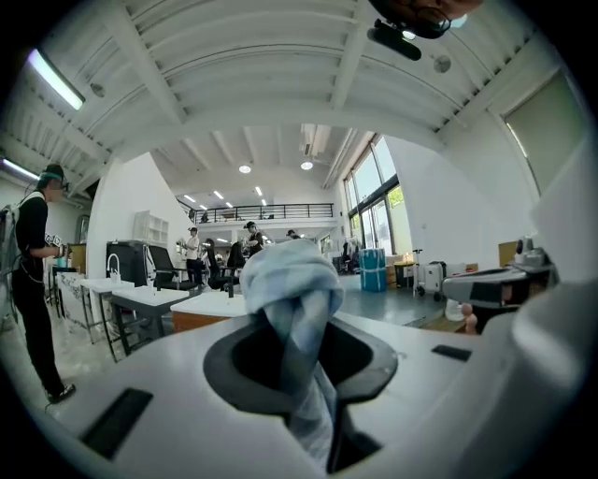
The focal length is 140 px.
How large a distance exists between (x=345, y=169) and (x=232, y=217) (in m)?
5.92

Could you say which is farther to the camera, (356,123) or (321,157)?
(321,157)

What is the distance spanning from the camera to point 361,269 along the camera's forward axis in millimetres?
3055

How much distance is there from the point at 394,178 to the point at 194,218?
9.03 metres

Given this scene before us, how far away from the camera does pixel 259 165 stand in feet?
21.20

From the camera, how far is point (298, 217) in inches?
272.53

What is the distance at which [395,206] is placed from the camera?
3.50m

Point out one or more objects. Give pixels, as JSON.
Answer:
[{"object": "white beamed ceiling", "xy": [281, 66]}]

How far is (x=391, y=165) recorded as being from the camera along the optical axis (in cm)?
336.8

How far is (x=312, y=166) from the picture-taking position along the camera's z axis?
6.81 meters

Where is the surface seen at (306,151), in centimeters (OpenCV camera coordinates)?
(32.8, -343.3, 495.0)

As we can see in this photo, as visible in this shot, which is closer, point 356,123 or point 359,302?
point 356,123

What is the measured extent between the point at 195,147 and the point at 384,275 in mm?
8164

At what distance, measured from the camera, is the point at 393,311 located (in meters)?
1.58

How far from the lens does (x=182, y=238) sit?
13.816 feet

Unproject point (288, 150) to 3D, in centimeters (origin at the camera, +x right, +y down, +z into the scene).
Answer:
(-44.5, -392.2, 558.2)

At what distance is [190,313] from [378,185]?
5.21 metres
